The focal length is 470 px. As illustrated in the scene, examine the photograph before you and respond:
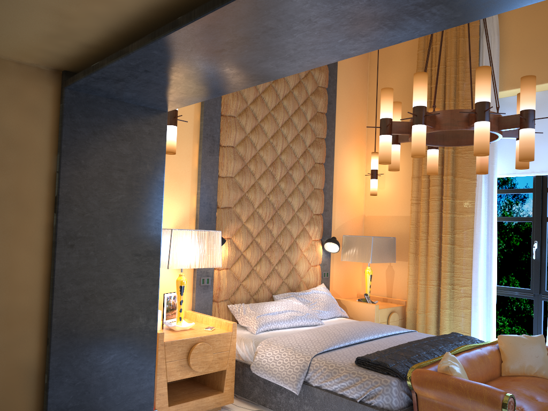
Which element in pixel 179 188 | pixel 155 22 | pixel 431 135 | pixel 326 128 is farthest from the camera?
pixel 326 128

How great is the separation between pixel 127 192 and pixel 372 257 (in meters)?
3.31

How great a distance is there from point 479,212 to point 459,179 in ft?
1.36

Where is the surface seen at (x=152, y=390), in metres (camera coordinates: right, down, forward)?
(-0.69, 0.99, 2.68)

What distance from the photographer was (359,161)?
240 inches

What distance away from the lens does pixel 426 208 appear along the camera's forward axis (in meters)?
5.31

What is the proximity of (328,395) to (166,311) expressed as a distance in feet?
5.03

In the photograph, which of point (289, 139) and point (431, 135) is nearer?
point (431, 135)

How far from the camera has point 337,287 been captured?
579 cm

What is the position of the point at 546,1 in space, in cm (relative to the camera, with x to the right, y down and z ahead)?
(270, -212, 470)

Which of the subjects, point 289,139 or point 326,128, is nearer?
point 289,139

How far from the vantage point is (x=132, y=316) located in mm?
2599

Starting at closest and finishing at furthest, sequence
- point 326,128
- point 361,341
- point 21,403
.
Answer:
point 21,403 → point 361,341 → point 326,128

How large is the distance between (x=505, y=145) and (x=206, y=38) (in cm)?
442

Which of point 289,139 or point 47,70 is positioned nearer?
point 47,70

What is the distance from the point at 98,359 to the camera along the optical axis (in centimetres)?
247

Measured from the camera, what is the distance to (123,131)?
101 inches

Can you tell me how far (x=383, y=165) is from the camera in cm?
598

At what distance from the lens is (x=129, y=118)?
8.47ft

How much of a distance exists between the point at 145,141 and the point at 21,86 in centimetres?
66

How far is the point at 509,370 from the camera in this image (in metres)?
3.65

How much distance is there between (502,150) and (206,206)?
10.7 feet

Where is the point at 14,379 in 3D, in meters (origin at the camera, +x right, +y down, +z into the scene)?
(-1.22, 0.77, 2.23)
